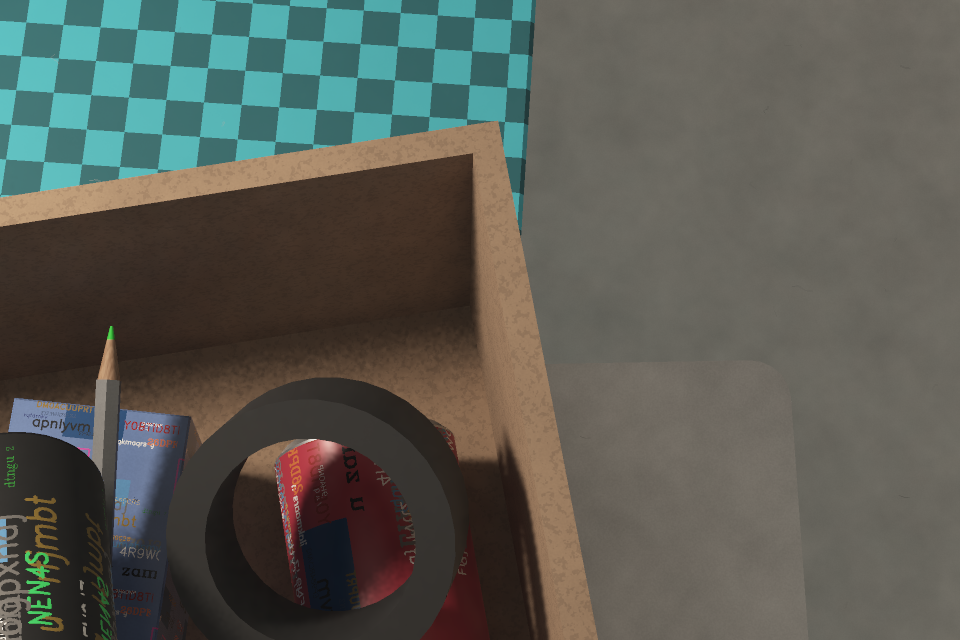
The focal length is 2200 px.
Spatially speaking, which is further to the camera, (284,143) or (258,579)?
(284,143)

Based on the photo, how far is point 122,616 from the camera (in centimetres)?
83.3

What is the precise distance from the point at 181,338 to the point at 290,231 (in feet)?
0.38

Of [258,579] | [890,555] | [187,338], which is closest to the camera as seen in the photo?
[258,579]

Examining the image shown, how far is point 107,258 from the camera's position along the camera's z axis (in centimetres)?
83.4

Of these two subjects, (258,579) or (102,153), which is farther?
(102,153)

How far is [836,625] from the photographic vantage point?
1.53 metres

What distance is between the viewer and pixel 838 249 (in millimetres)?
1623

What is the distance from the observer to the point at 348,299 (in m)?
0.92

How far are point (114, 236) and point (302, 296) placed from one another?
116mm

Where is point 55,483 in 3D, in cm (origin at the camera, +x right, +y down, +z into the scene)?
(-14.7, 5.7, 76.3)

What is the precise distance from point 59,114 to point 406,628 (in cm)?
33.1

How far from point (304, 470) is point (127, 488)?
69mm

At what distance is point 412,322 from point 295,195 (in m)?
0.16

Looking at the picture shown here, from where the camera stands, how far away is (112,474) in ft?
2.70

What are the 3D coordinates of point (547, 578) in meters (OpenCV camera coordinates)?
(0.024, 0.091, 0.771)

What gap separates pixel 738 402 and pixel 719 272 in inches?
26.61

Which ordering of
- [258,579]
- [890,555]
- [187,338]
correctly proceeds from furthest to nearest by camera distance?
[890,555], [187,338], [258,579]

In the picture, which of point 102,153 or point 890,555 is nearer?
point 102,153

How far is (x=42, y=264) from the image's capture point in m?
0.83

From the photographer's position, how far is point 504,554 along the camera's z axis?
3.022 feet

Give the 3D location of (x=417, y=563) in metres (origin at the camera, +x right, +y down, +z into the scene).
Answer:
(-0.022, 0.086, 0.779)

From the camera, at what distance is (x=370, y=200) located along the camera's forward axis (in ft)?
2.71
